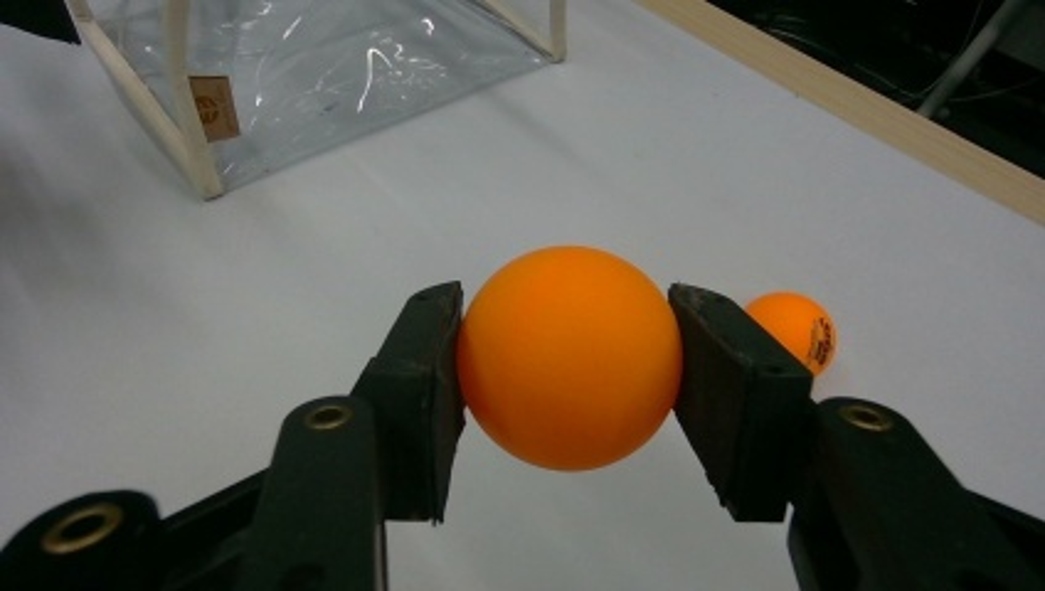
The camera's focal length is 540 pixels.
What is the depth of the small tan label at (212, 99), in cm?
25.3
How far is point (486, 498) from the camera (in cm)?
19.9
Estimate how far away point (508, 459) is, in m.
0.209
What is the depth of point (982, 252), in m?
0.294
